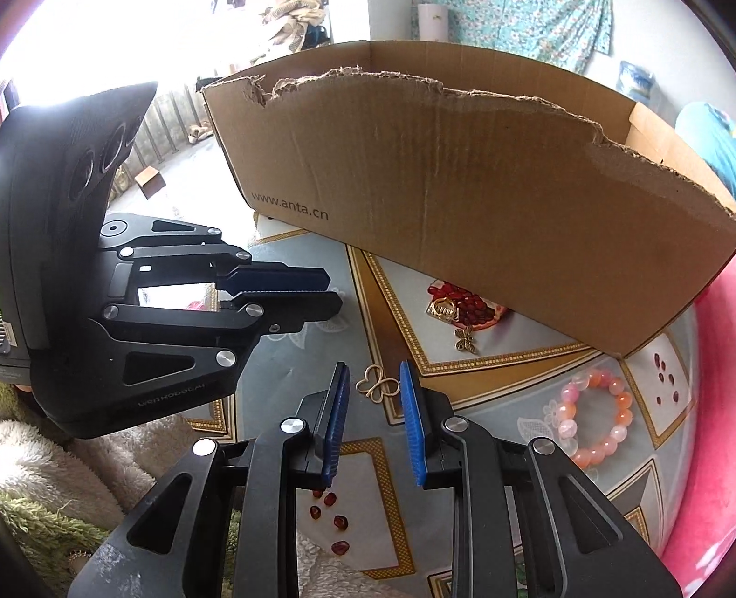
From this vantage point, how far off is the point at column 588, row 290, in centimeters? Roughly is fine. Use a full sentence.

In camera coordinates, the point at column 588, row 290 has a depth of 10 centimeters.

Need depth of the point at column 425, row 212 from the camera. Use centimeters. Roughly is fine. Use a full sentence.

The point at column 425, row 212 has a depth from the camera of 13 centimeters.

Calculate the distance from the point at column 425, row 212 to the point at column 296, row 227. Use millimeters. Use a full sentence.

The vector from the point at column 425, row 212 to the point at column 296, row 227 has a length of 110 millimeters.

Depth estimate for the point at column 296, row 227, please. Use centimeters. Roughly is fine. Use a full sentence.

The depth of the point at column 296, row 227 is 20 centimeters.

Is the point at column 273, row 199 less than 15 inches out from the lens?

Yes

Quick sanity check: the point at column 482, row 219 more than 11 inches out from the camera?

No

